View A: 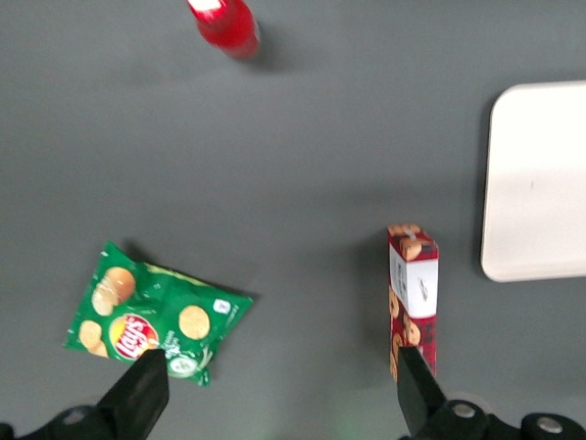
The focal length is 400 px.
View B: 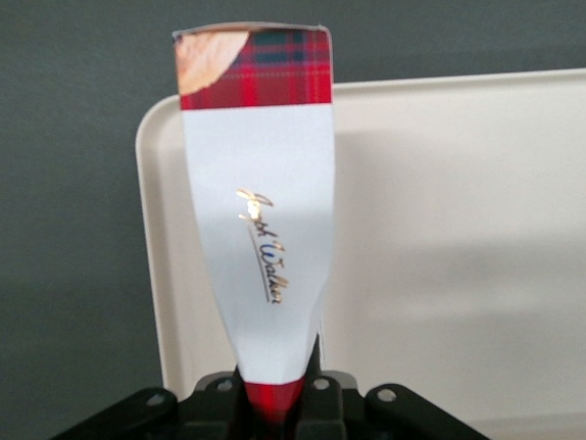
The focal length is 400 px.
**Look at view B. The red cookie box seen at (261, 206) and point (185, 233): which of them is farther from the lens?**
point (185, 233)

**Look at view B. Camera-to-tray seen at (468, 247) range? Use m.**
0.280

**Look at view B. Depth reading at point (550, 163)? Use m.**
0.270

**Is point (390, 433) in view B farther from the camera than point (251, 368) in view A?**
No

